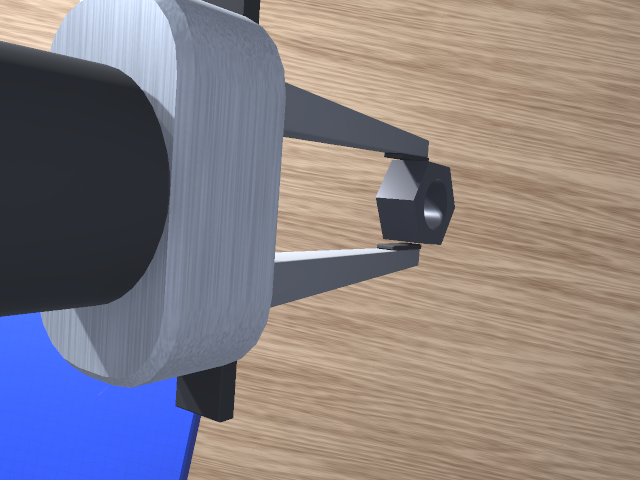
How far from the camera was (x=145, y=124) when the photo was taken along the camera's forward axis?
0.427 feet

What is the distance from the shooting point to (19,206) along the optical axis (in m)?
0.108

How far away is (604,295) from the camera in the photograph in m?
1.173

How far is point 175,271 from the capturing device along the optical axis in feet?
0.452

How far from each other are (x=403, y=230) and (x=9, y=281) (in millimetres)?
171

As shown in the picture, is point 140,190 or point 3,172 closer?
point 3,172

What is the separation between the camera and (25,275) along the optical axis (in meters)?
0.115

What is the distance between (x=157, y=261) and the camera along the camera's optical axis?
139mm

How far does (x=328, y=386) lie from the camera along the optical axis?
3.817 feet

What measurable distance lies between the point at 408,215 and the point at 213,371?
0.110m

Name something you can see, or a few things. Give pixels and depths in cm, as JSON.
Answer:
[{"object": "nut", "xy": [409, 200], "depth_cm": 25.3}]

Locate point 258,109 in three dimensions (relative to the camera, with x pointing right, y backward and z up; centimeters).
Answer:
(-1.4, -15.1, 2.9)

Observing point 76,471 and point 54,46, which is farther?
point 76,471

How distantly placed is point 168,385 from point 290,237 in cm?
69.9

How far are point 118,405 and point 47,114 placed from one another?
16.63 inches

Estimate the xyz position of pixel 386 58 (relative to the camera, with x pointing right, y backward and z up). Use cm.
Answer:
(12.0, -121.0, 32.8)

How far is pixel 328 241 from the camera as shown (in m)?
1.184

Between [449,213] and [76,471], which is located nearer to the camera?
[449,213]
